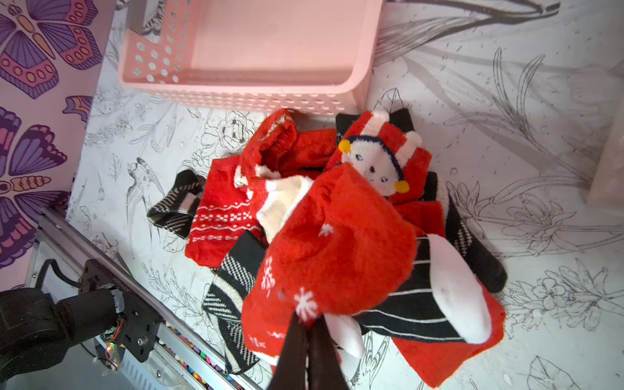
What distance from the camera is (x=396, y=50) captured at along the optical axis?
0.733 ft

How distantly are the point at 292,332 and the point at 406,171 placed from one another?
0.512 feet

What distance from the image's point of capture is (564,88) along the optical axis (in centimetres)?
17.5

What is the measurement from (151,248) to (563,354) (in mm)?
475

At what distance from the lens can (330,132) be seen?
8.33 inches

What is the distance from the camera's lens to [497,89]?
19.1 cm

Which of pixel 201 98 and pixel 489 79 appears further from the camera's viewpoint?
pixel 201 98

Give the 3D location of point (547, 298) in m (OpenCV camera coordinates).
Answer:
(0.190, 0.079, 0.172)

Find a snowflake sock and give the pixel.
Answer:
(337, 243)

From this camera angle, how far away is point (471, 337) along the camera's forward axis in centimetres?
13.8

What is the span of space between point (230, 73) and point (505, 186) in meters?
0.33

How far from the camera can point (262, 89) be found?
181mm

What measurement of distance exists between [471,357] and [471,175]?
0.482 feet

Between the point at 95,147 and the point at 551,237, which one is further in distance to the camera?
the point at 95,147

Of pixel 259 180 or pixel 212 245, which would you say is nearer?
pixel 259 180

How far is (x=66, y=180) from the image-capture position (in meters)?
0.50

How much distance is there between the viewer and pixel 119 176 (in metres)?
0.39

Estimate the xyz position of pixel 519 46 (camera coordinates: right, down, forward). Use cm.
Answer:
(18.3, -11.5, 18.7)
